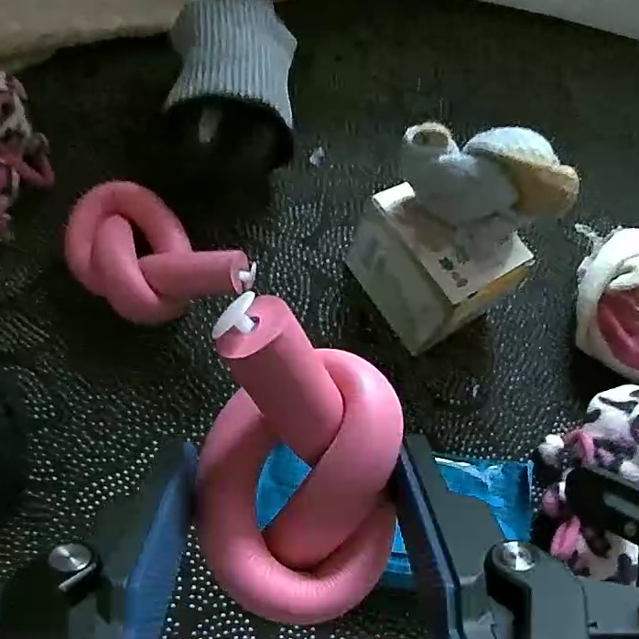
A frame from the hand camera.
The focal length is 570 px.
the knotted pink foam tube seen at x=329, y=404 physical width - 0.042 metres.
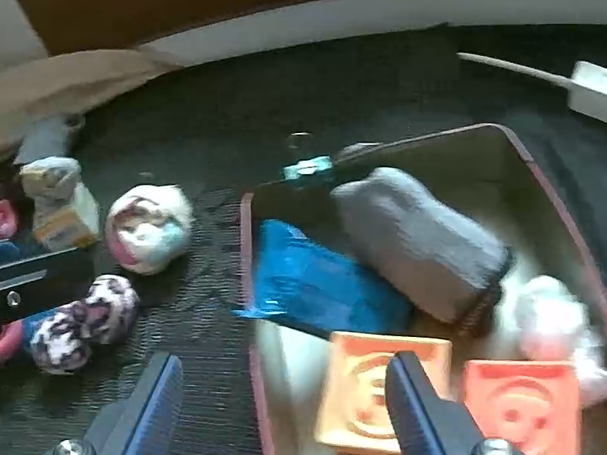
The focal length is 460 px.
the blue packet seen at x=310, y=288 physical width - 0.044 metres.
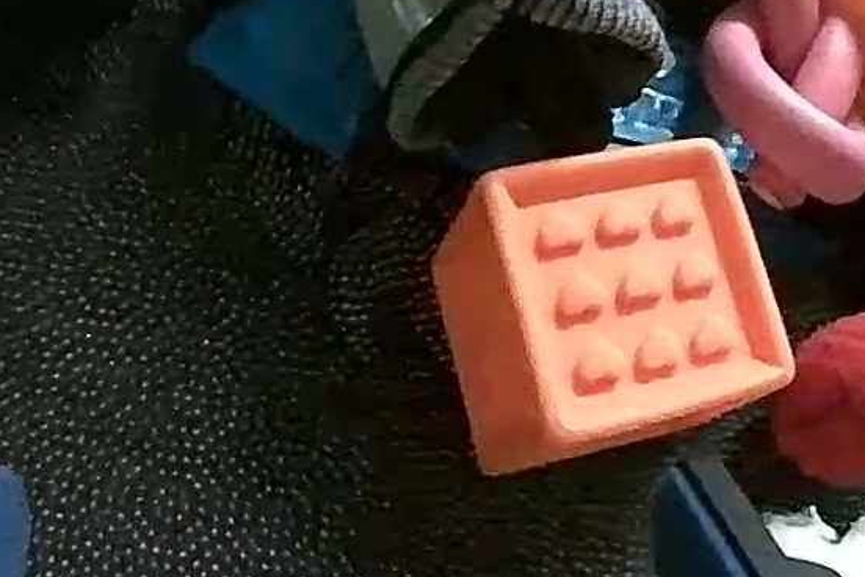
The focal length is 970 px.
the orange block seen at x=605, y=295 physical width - 0.064 metres.
